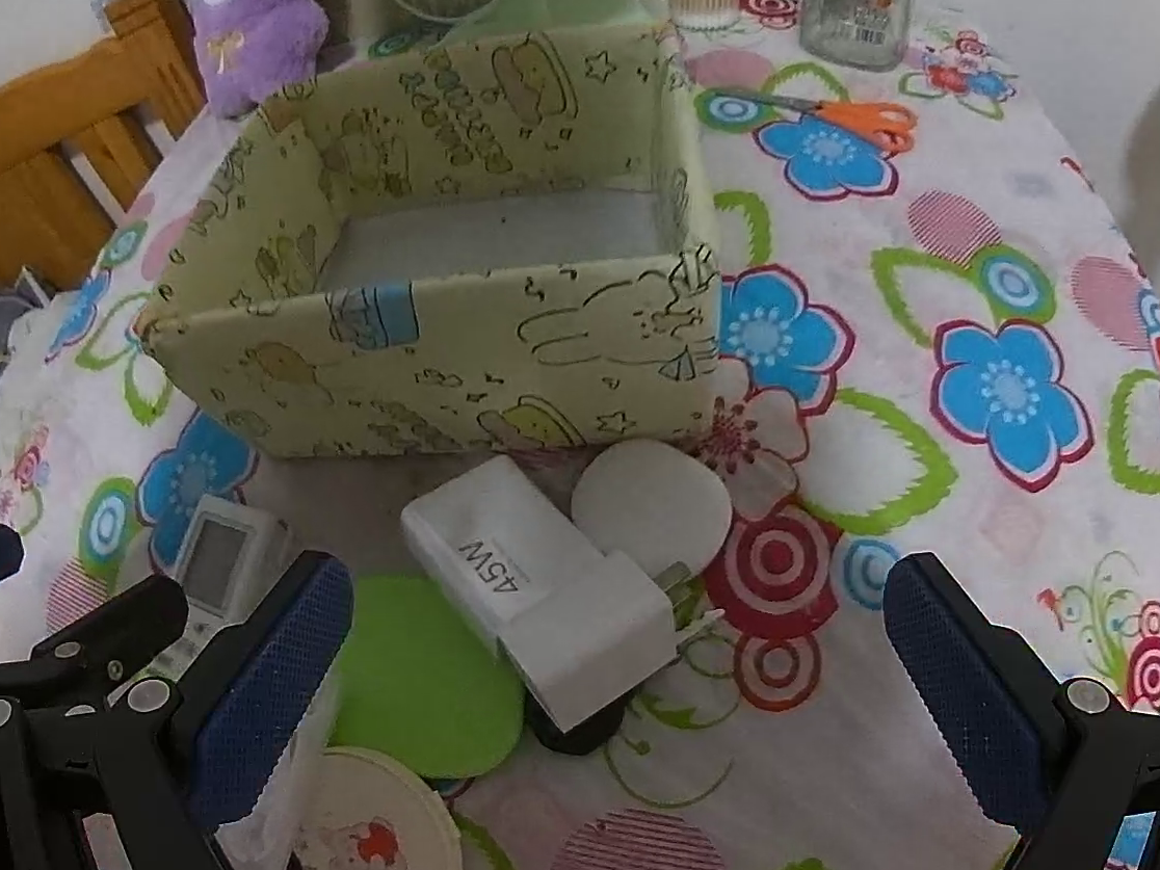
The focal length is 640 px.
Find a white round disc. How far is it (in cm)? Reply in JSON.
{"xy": [652, 508], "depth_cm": 21.6}
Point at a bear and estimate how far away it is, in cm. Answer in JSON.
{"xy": [253, 10], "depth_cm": 38.0}
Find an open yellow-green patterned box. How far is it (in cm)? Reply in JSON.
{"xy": [436, 350], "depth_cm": 18.7}
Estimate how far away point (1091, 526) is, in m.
0.20
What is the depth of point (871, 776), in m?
0.17
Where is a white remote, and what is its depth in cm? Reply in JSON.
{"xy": [212, 563], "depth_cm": 21.3}
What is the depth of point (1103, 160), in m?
0.57
